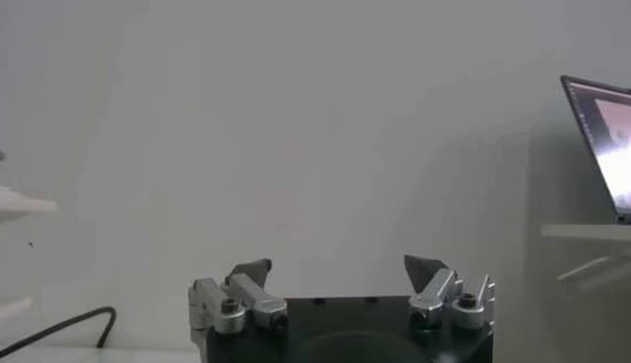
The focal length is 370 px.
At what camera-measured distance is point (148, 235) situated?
1.712 ft

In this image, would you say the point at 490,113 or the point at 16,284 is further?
the point at 490,113

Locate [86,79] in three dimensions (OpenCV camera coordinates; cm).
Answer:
(-32.9, -14.7, 53.6)

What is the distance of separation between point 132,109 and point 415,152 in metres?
0.436

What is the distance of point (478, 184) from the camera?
0.601 metres

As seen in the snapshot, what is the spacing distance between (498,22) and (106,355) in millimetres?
796

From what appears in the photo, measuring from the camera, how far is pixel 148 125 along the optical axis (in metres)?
0.539

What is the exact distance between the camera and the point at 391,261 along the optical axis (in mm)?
566

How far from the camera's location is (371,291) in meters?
0.556

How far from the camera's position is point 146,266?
1.696 feet

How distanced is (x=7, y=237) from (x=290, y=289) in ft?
1.271

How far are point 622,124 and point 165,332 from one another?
757 millimetres

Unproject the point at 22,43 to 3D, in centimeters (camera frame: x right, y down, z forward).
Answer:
(-41.5, -19.5, 53.2)

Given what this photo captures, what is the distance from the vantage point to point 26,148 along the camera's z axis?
20.44 inches

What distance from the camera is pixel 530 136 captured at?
626mm

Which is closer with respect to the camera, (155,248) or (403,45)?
(155,248)

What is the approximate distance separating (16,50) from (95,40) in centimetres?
10.6

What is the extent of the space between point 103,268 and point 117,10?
375mm

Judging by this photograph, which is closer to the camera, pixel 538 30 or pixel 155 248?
pixel 155 248

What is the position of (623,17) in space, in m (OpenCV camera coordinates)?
(0.595, -0.317, 0.679)

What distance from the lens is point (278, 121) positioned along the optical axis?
0.563 metres
